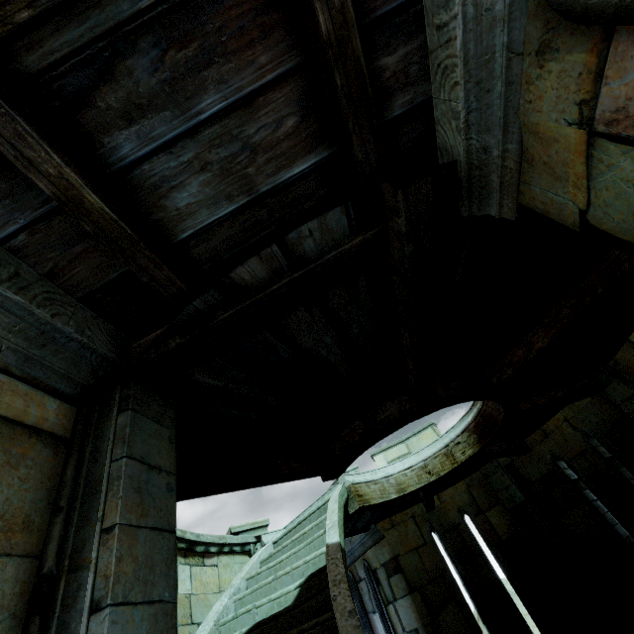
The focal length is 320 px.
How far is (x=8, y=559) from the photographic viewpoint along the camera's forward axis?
136 centimetres

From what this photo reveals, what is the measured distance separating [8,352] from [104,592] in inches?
53.7

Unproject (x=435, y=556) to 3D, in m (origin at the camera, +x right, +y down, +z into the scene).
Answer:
(2.92, 5.89, 7.81)

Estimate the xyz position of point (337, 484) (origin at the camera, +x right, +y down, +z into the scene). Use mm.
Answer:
(426, 3526, 6656)

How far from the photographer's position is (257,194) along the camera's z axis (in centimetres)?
221

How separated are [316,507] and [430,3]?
734cm

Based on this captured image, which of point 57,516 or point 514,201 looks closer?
point 57,516

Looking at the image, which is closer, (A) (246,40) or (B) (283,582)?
(A) (246,40)

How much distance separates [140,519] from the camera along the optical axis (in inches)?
71.1

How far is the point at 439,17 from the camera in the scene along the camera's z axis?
1.77 meters

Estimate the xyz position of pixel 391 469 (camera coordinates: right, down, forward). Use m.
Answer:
(1.61, 3.27, 6.82)

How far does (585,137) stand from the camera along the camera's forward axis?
5.13 ft

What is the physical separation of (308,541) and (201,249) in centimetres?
566

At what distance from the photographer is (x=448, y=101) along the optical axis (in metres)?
2.05

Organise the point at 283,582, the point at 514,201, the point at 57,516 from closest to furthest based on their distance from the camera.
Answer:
1. the point at 57,516
2. the point at 514,201
3. the point at 283,582

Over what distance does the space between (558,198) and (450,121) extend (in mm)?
854

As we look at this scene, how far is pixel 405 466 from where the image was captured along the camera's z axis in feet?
22.1

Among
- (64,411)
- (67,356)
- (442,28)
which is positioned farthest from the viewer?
(67,356)

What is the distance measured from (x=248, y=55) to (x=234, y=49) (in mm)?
75

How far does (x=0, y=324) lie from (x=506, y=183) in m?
3.28

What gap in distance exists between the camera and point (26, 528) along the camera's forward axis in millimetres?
1469

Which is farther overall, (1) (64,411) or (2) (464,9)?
(1) (64,411)

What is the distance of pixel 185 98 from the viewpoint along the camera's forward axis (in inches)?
68.9
